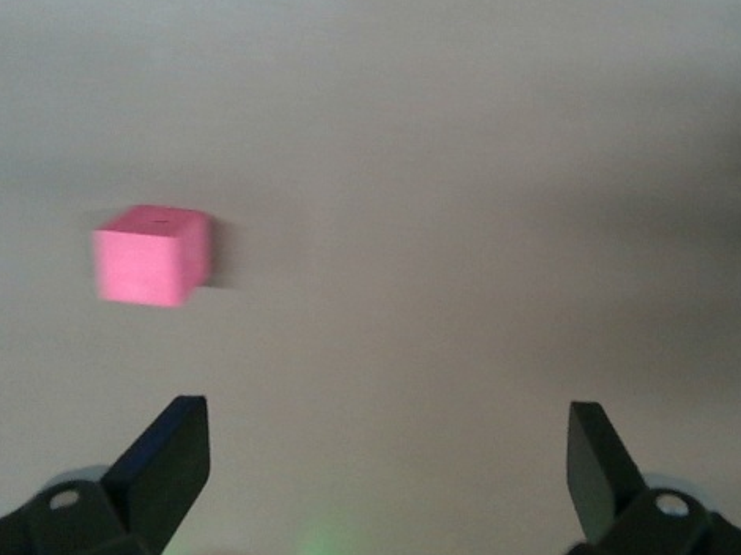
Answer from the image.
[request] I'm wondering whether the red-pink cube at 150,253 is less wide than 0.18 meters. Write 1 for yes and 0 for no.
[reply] 1
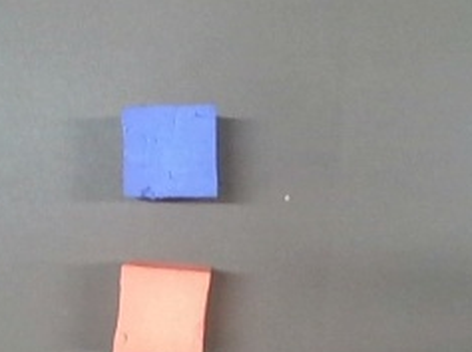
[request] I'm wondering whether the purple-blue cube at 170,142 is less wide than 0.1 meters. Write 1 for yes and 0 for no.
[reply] 1
